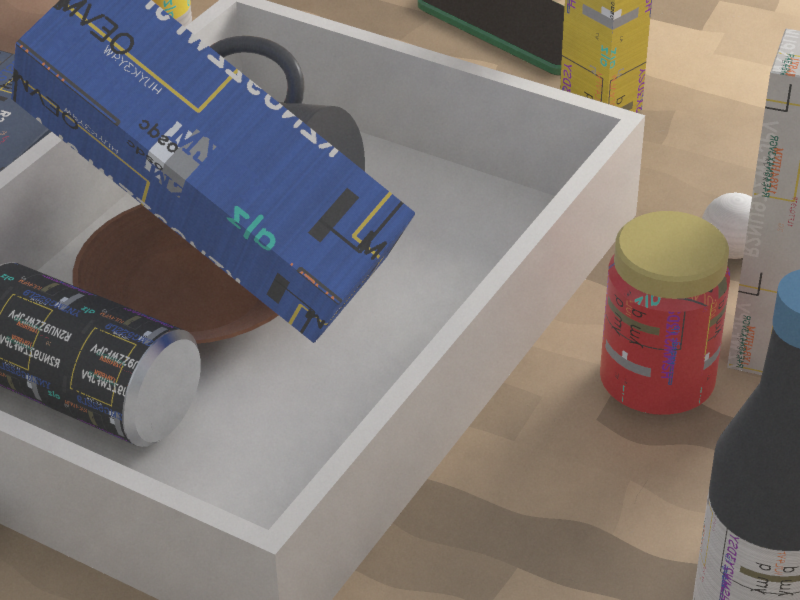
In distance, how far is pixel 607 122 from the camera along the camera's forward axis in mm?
1055

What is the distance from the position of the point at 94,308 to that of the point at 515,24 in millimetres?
455

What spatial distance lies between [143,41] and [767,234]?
340mm

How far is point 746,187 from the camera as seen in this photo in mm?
1120

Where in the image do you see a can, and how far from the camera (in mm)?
(94, 357), 911 mm

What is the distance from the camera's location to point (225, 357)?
99.9cm

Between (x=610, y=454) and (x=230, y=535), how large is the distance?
9.34 inches

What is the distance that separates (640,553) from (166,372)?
0.262 m

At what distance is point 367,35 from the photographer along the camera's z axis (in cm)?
112.4

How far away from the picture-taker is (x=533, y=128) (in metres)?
1.088

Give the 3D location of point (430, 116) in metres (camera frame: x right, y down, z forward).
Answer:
(0.020, -0.118, 1.127)

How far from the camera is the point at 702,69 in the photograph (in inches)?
48.24

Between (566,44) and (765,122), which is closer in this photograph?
(765,122)

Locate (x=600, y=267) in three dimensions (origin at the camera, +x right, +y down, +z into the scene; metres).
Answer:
(0.121, -0.020, 1.061)

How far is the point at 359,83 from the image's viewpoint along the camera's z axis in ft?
3.749

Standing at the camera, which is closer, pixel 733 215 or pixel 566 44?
pixel 733 215

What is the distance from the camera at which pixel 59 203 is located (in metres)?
1.058

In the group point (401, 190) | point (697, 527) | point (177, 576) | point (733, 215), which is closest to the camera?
point (177, 576)
